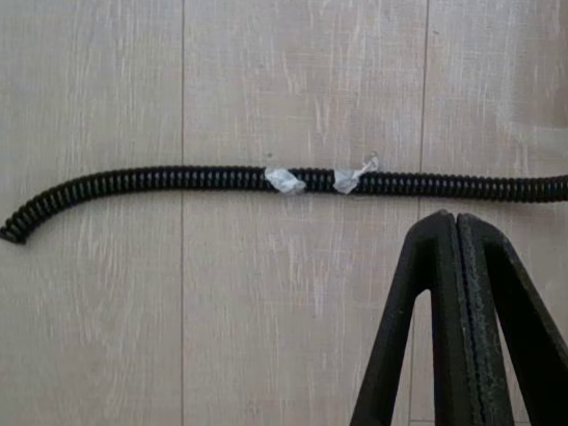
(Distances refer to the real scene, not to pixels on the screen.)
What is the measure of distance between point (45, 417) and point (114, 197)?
0.705 feet

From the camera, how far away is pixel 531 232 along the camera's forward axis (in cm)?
58.9

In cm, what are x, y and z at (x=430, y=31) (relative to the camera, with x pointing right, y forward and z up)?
(12.9, 59.1, 15.8)

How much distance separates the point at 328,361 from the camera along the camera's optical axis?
2.034 ft

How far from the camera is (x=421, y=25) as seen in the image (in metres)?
0.591

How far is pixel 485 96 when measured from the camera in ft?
1.934

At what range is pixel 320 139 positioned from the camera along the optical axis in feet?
1.992

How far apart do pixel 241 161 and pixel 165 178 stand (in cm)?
6.6

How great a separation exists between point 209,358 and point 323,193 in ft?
0.606

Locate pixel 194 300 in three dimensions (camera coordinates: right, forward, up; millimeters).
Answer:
(-78, 629, -80)

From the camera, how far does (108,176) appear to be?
0.614 meters

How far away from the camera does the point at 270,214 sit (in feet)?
2.021

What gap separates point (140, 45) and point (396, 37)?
21.9 centimetres

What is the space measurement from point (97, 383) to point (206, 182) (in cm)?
21.4

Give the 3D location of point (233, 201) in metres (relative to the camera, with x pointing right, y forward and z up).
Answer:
(-0.042, 0.618, 0.010)

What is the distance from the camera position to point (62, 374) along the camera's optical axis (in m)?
0.647

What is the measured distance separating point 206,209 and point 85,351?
17.2cm

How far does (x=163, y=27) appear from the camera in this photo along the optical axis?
2.012 feet
